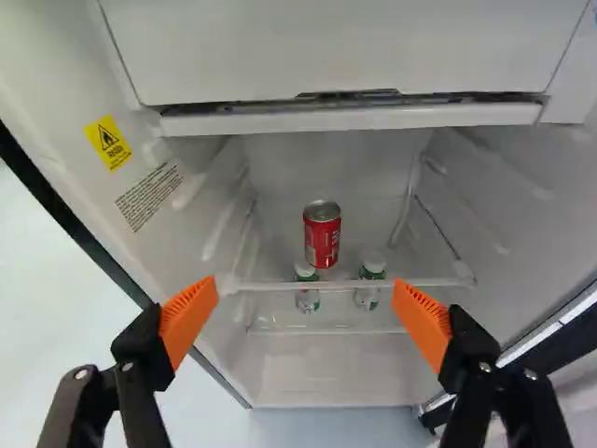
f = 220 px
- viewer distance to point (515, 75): 16.8 centimeters
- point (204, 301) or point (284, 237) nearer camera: Point (204, 301)
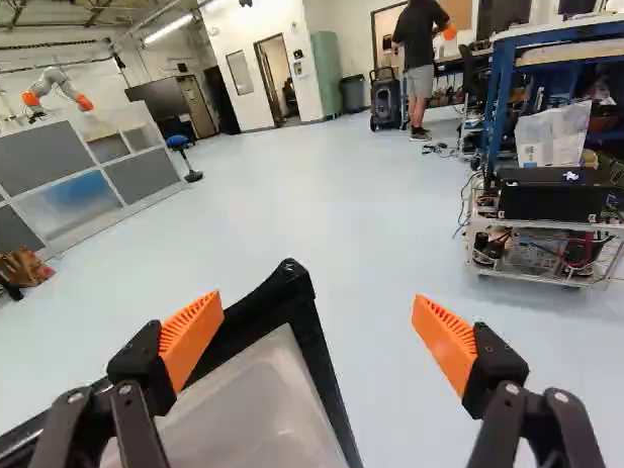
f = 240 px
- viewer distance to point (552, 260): 96.9 centimeters
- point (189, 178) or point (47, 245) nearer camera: Point (47, 245)
